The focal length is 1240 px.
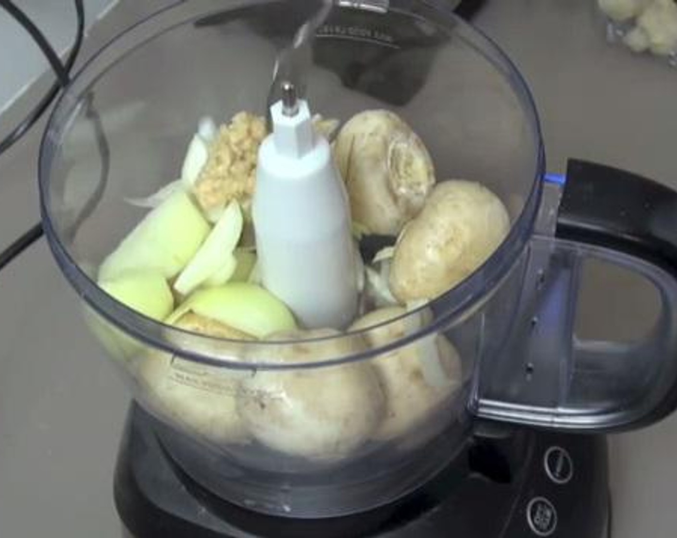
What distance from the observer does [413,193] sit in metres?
0.54

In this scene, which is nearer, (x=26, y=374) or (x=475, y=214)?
(x=475, y=214)

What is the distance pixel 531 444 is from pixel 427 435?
5 cm

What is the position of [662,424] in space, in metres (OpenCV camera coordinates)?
(0.17, 0.08, 0.65)

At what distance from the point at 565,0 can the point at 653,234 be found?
413 millimetres

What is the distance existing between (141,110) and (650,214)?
0.25 m

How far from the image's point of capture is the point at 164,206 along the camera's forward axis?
0.55m

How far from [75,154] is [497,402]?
0.71 feet

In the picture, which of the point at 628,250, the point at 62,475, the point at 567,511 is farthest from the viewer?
the point at 62,475

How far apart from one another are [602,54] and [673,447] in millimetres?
283

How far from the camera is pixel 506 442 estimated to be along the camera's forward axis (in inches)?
21.7

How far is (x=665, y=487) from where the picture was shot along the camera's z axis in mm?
627

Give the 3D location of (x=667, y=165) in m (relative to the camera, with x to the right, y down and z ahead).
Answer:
(0.20, -0.06, 0.74)

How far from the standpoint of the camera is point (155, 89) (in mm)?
598

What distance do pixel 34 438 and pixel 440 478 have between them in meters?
0.24

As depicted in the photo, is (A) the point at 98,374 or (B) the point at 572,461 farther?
(A) the point at 98,374

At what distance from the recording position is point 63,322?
708 millimetres

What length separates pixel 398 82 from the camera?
62cm

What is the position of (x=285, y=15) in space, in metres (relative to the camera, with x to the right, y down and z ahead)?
(-0.03, -0.12, 0.61)

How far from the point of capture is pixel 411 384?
0.48 meters

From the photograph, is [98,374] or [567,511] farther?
[98,374]

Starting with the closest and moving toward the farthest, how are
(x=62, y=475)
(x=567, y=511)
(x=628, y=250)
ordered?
(x=628, y=250) → (x=567, y=511) → (x=62, y=475)

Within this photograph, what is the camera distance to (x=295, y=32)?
615 millimetres
